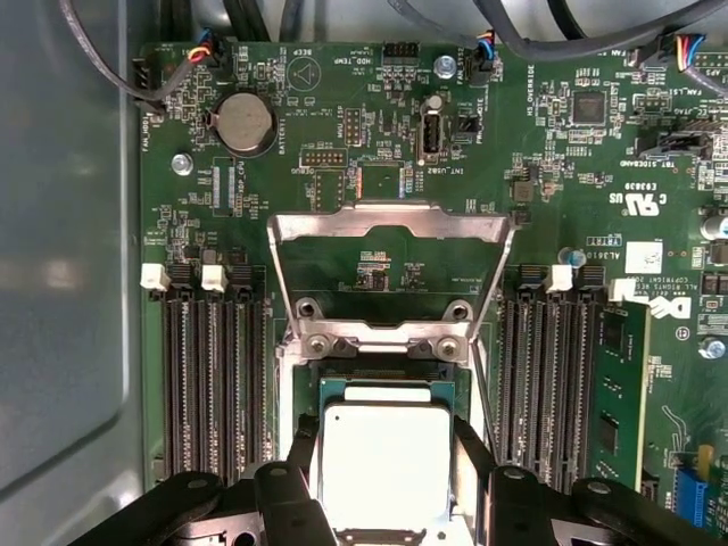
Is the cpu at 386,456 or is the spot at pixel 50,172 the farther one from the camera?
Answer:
My answer is the cpu at 386,456.
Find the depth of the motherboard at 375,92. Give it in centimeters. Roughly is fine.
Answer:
The camera is 16cm from the motherboard at 375,92.
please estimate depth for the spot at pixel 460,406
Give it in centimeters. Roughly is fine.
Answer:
17cm, roughly.
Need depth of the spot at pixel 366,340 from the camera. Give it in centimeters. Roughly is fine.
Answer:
The camera is 16cm from the spot at pixel 366,340.
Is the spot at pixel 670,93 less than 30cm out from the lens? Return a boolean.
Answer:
true
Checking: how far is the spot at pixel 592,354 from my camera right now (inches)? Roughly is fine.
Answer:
Looks like 6in.
